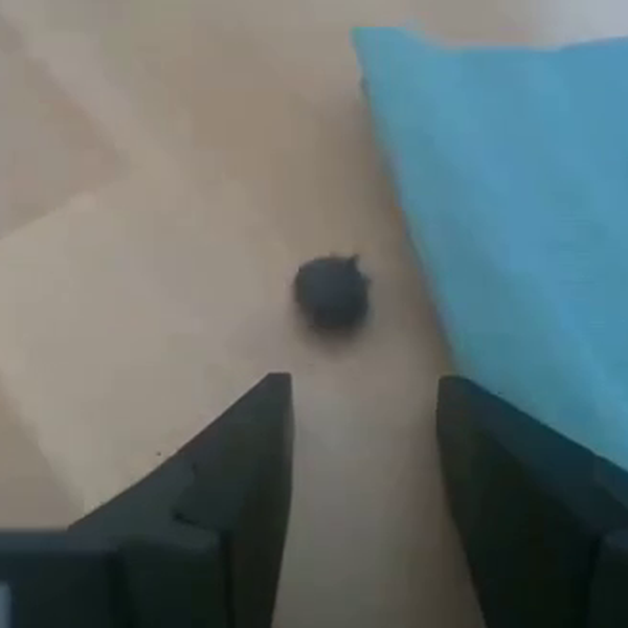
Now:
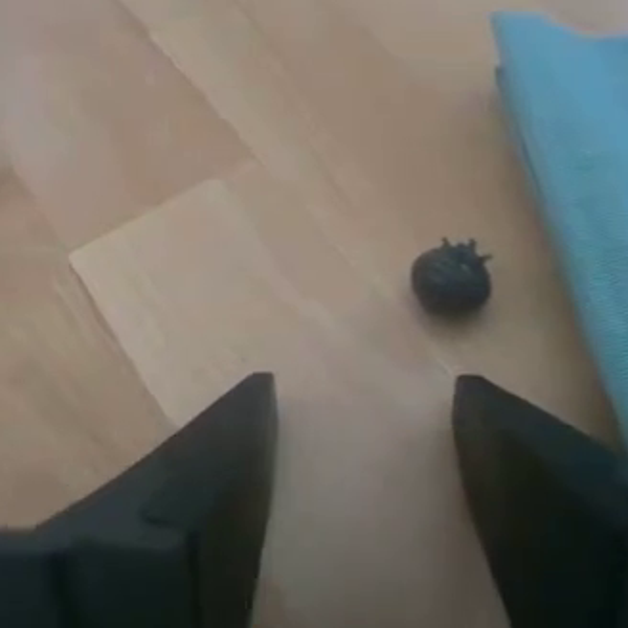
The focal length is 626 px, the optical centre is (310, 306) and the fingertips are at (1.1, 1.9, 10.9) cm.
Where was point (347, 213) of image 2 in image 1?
[225, 227]
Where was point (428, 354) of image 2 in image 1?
[314, 371]
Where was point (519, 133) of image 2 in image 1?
[388, 142]
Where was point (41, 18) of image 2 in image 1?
out of view
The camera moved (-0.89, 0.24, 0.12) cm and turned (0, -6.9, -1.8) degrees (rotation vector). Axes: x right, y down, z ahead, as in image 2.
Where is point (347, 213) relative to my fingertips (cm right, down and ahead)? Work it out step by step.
In image 1: (225, 227)
Lens distortion: small
Without the rotation = (225, 227) rotated by (0, 6.9, 1.8) degrees = (303, 226)
Disparity in x = 303 - 347 = -44 px
Pixels from centre = 303 - 310 = -7 px
Depth = (focal length × move right - pixels from centre × move ahead) / disparity = (626 × (-0.89) - (-7) × 0.12) / (-44) = (-557.14 - (-0.84)) / (-44) = -556.3 / (-44) = 12.6 cm
Right of the camera = (x - centre x) × depth / focal length = (347 - 310) × 12.6 / 626 = 0.7 cm
Down from the camera = (y - centre y) × depth / focal length = (213 - 306) × 12.6 / 626 = -1.9 cm
Offset = (right, down, depth) - fingertips = (0.7, -1.9, 12.6) - (1.1, 1.9, 10.9) = (-0.4, -3.8, 1.7) cm
Would the fingertips close on that exact spot? no
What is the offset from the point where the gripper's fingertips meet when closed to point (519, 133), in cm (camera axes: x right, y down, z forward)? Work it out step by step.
In image 1: (388, 142)
Lens distortion: small
Without the rotation = (388, 142) rotated by (0, 6.9, 1.8) degrees = (471, 142)
Disparity in x = 471 - 519 = -48 px
Pixels from centre = 471 - 310 = 161 px
Depth = (focal length × move right - pixels from centre × move ahead) / disparity = (626 × (-0.89) - 161 × 0.12) / (-48) = (-557.14 - 19.32) / (-48) = -576.46 / (-48) = 12.0 cm
Right of the camera = (x - centre x) × depth / focal length = (519 - 310) × 12.0 / 626 = 4.0 cm
Down from the camera = (y - centre y) × depth / focal length = (133 - 306) × 12.0 / 626 = -3.3 cm
Offset = (right, down, depth) - fingertips = (4.0, -3.3, 12.0) - (1.1, 1.9, 10.9) = (2.9, -5.2, 1.1) cm
Would the fingertips close on that exact spot? no
